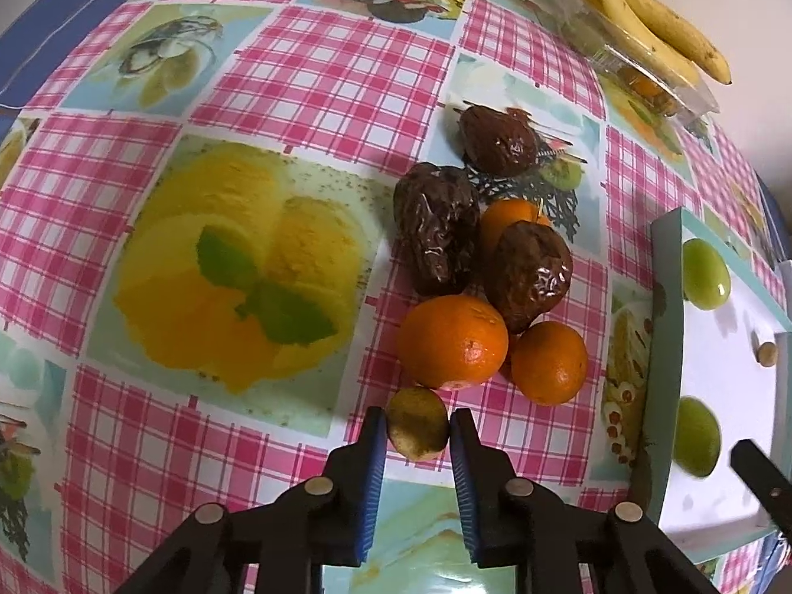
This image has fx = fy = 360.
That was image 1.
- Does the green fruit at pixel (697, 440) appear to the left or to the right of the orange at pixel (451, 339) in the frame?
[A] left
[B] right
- B
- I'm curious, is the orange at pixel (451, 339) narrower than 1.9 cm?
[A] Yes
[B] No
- B
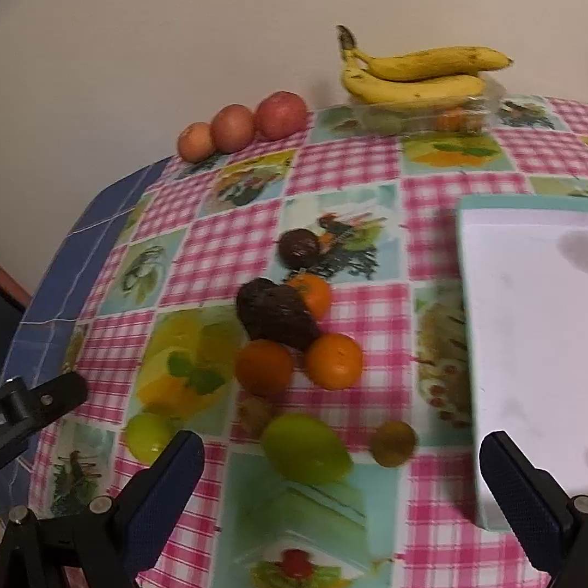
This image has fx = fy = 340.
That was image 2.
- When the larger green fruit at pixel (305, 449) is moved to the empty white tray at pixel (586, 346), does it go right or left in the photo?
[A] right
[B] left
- A
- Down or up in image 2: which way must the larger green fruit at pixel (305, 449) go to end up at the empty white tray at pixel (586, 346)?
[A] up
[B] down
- A
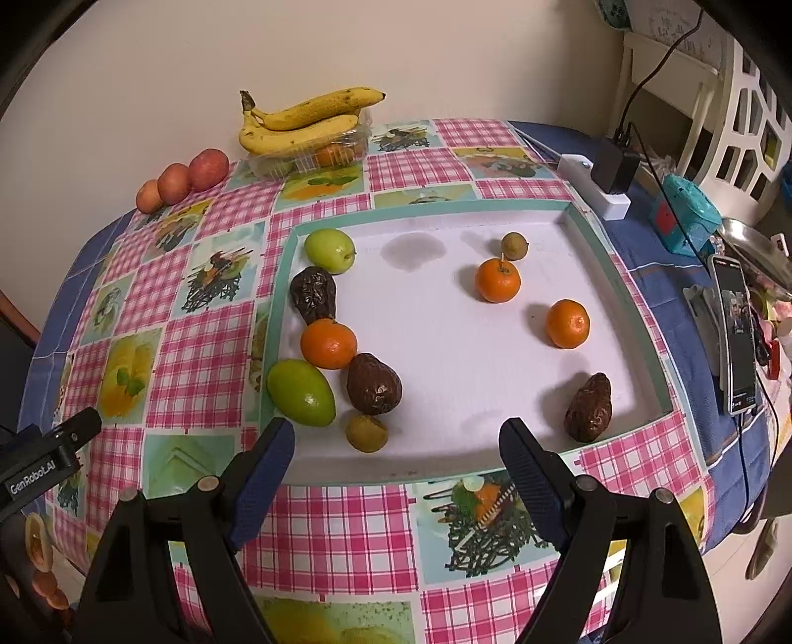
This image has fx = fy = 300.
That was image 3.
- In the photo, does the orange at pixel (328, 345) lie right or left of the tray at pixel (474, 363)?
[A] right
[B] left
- B
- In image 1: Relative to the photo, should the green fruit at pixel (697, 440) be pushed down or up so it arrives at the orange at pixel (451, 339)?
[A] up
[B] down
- A
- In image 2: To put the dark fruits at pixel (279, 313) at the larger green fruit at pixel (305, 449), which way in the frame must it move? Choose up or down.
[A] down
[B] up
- A
